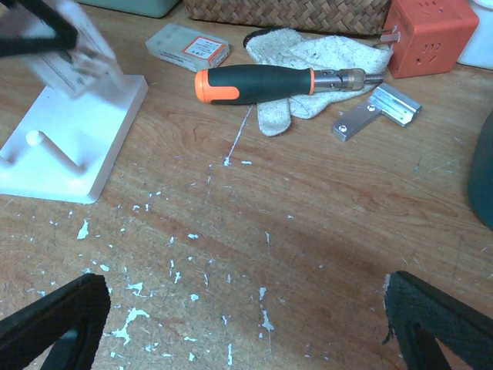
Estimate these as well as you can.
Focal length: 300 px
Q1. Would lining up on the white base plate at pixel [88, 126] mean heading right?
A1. no

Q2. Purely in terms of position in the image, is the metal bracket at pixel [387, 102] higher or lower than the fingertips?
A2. higher

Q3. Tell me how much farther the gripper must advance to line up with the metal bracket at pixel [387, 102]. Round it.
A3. 22 centimetres

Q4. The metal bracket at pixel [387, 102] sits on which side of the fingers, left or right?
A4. right

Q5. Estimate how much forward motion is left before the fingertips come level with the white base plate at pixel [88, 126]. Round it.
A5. 23 centimetres

